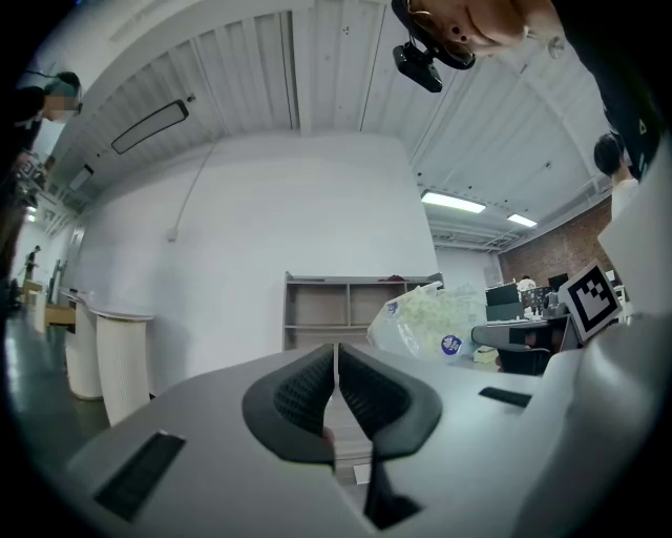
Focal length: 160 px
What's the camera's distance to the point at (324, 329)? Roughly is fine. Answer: 88 centimeters or so.
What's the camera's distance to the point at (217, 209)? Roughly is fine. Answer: 102 centimeters or so.
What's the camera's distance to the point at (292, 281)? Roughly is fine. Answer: 81 centimeters or so.
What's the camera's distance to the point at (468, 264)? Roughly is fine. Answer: 343 centimeters or so.
